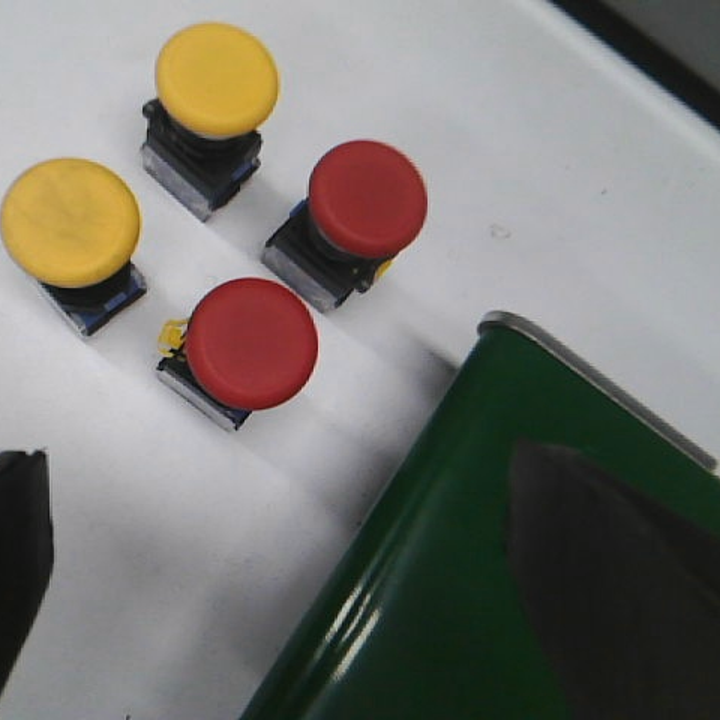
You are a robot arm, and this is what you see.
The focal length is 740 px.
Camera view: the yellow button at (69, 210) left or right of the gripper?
Left.
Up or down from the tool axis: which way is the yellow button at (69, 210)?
Up.
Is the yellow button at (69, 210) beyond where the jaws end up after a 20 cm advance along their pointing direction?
No.
